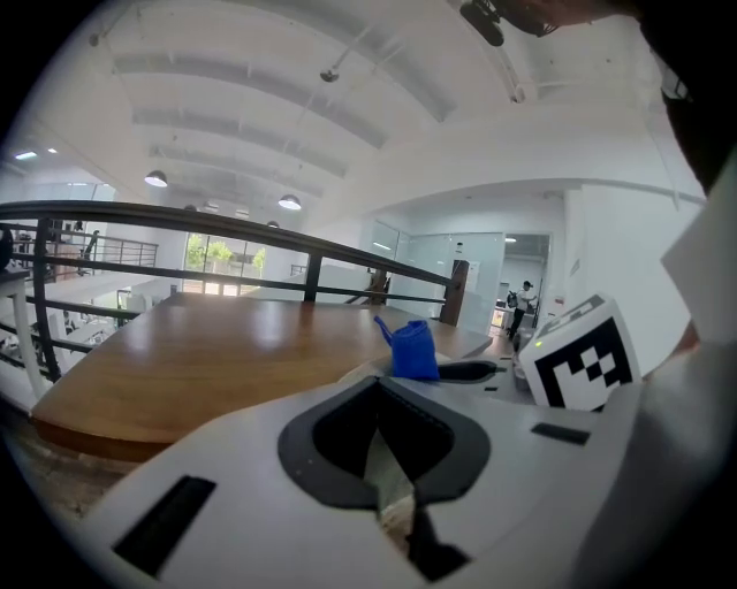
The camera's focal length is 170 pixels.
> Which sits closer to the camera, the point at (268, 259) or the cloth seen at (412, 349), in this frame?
The cloth seen at (412, 349), by the look of it.
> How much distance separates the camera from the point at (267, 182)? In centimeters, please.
417.6 centimeters or so.
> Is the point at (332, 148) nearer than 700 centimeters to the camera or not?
Yes.
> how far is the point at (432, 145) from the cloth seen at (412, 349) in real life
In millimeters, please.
Somewhere around 3184 millimeters.
